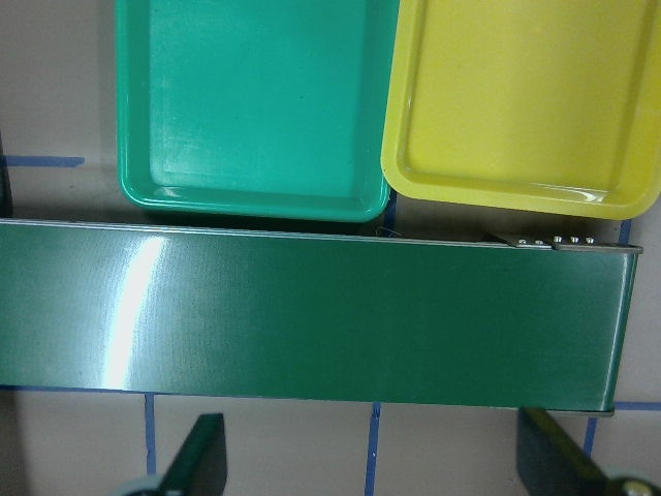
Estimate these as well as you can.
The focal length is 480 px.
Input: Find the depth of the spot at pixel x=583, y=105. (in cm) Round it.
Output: Roughly 45 centimeters
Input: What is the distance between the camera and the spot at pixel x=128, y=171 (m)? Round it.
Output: Roughly 0.44 meters
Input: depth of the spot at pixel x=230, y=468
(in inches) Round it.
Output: Roughly 21 inches
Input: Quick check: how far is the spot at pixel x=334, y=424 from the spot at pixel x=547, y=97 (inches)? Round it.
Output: Roughly 16 inches
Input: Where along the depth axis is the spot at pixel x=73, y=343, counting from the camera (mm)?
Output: Roughly 426 millimeters
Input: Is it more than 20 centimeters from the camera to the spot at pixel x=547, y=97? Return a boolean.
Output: True
